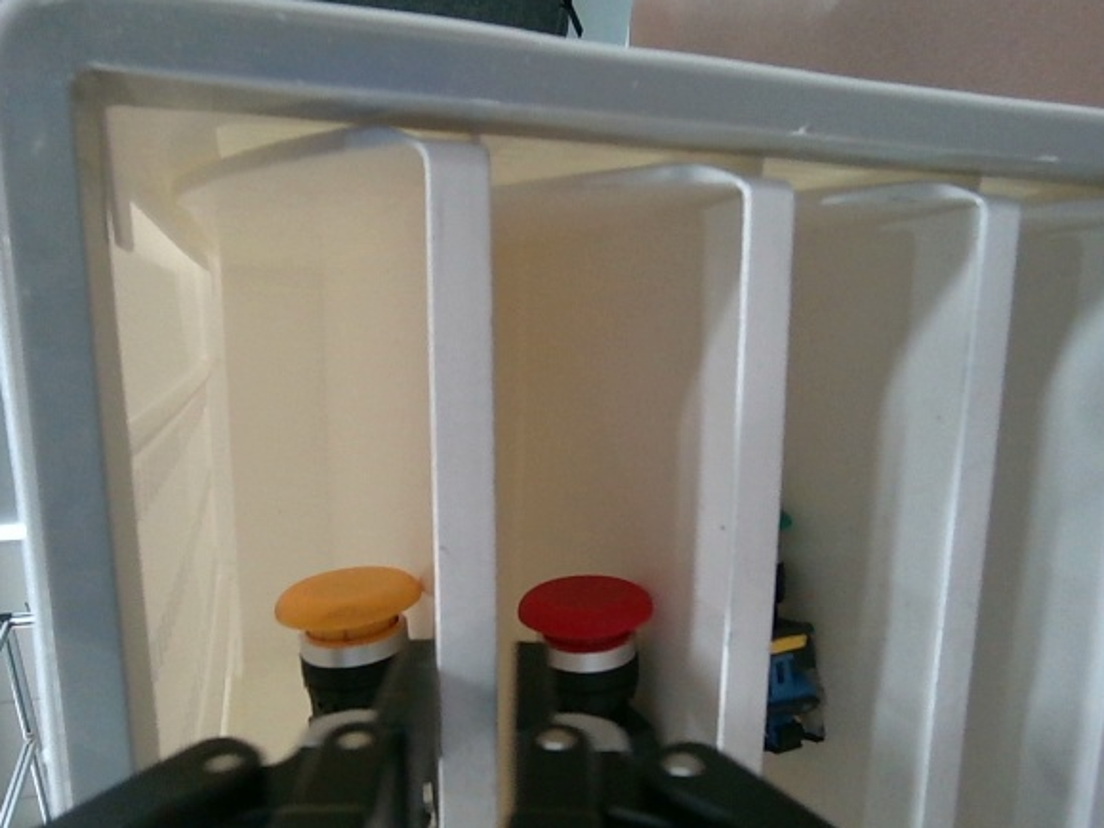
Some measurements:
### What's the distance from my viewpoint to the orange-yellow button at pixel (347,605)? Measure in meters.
About 0.189 meters.

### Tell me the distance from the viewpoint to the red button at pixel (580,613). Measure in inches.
The red button at pixel (580,613) sits about 8.3 inches away.

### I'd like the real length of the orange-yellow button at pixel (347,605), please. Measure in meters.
I make the orange-yellow button at pixel (347,605) about 0.034 meters.

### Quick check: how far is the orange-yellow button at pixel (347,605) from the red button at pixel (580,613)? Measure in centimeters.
Roughly 6.6 centimeters.

